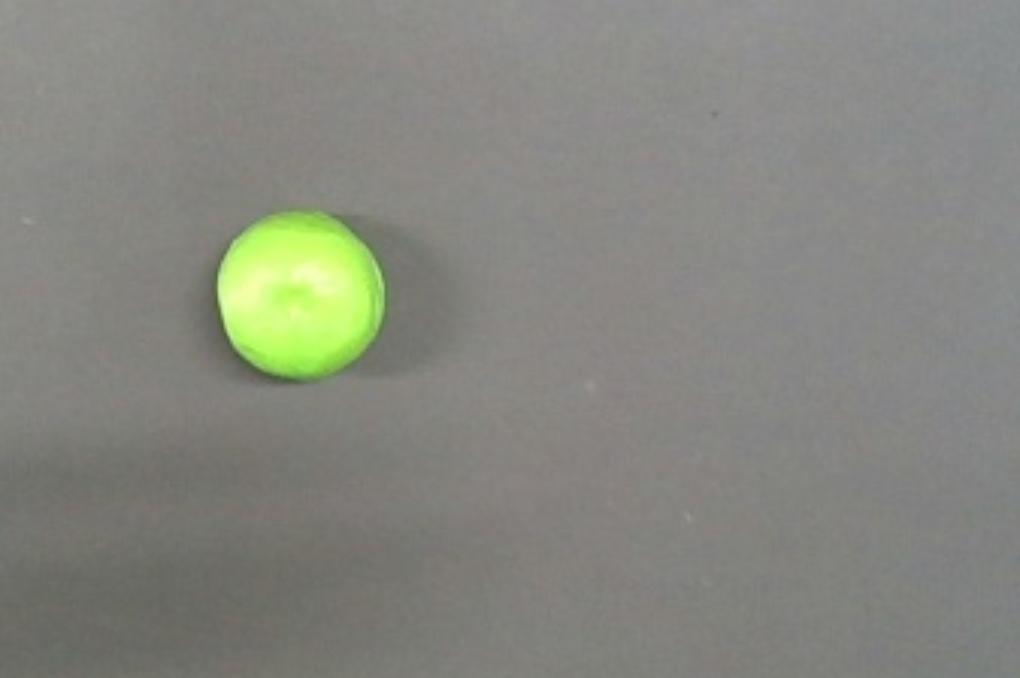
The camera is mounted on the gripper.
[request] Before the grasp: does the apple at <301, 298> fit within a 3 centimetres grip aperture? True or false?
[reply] false
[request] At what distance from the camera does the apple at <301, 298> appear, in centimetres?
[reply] 52.0
